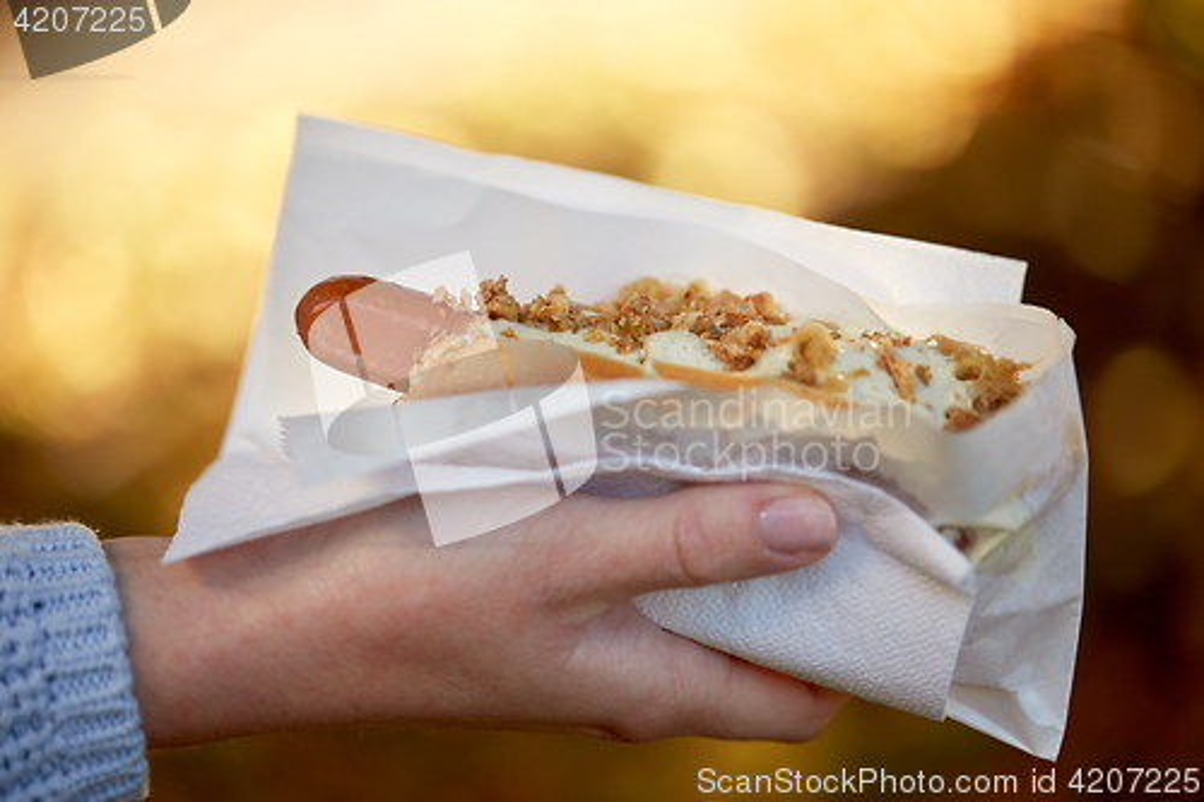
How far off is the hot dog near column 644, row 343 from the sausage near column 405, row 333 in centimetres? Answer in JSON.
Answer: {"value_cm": 5.6}
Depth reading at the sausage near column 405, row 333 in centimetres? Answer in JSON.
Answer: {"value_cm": 22.2}
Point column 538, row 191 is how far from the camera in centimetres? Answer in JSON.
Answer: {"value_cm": 28.0}
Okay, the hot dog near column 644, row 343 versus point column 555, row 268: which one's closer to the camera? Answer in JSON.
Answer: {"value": "hot dog near column 644, row 343"}
